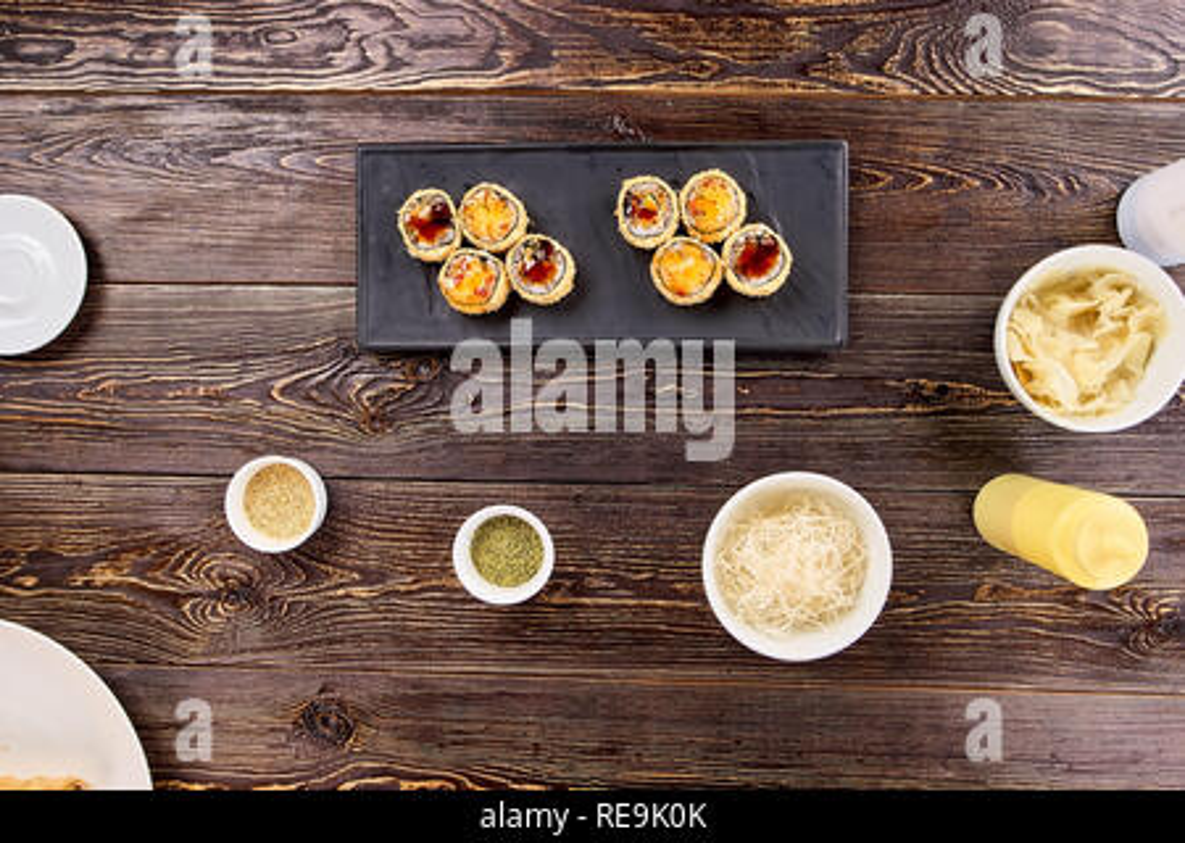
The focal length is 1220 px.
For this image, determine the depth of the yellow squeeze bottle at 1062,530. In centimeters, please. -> 67.8 centimeters
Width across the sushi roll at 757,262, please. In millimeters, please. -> 44 millimeters
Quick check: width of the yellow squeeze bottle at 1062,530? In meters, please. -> 0.048 meters
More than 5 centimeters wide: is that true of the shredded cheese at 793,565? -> yes
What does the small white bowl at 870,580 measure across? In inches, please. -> 4.4 inches
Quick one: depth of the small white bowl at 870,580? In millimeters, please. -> 716 millimeters
